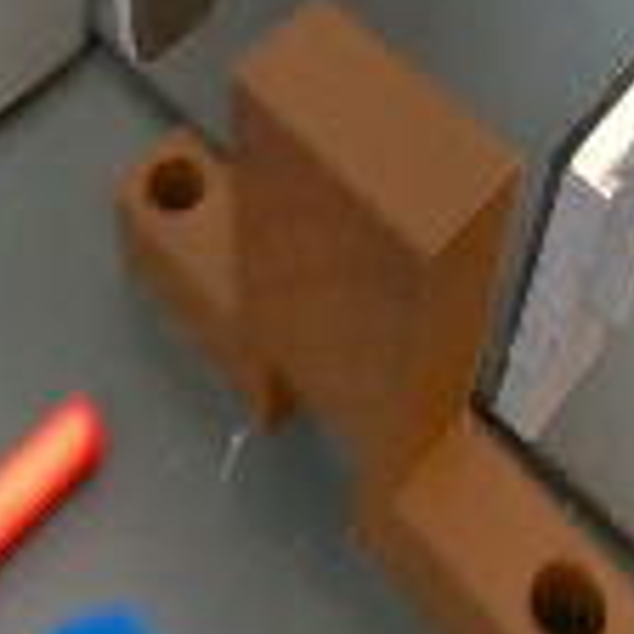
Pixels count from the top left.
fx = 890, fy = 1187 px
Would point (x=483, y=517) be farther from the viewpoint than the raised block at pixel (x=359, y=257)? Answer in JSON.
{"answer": true}

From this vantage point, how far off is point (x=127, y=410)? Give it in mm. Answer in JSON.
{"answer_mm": 274}

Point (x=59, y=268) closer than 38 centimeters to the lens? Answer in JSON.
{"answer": true}

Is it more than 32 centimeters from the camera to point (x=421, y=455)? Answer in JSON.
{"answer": false}

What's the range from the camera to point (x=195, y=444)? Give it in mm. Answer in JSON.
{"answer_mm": 270}

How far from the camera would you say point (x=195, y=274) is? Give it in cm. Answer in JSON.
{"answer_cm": 26.3}

